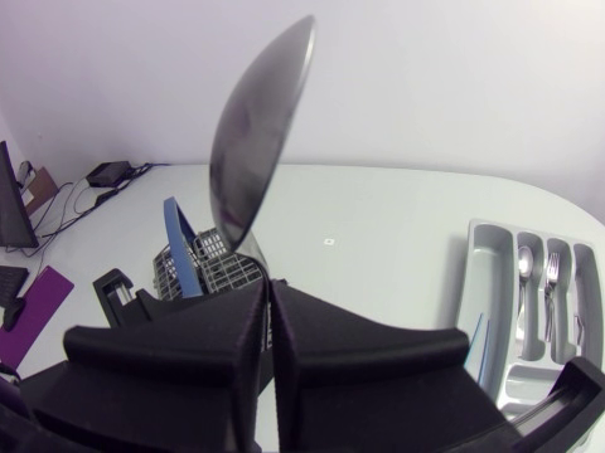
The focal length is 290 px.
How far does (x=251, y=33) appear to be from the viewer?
55.7cm

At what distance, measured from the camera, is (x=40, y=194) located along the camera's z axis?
4.933 feet

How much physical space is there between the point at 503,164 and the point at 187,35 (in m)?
0.879

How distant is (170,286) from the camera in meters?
0.366

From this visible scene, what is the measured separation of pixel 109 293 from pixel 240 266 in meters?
0.239

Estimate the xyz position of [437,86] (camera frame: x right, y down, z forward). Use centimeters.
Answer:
(30.2, -29.6, 51.8)

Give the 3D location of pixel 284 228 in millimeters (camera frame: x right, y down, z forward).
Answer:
(-38, 4, 594)

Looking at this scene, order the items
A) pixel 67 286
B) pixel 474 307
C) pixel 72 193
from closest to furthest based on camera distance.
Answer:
pixel 474 307
pixel 67 286
pixel 72 193

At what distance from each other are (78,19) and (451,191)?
132.3cm

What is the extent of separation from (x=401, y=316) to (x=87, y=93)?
4.310ft

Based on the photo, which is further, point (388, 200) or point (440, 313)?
point (388, 200)

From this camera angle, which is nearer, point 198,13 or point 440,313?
point 440,313

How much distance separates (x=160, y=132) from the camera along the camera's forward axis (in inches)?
34.54

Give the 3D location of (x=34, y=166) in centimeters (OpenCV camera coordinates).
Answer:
(-225.6, -48.5, 159.6)

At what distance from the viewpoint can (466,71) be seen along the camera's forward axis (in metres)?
0.467

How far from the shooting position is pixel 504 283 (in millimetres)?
371

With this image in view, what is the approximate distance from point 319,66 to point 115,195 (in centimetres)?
83.8

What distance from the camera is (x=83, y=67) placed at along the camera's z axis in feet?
2.458

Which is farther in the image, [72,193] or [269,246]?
[72,193]

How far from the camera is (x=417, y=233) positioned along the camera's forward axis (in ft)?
1.686

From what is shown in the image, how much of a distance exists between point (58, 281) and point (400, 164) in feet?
3.274

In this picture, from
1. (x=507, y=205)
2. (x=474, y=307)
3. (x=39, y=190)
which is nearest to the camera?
(x=474, y=307)

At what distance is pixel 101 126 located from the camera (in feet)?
3.140
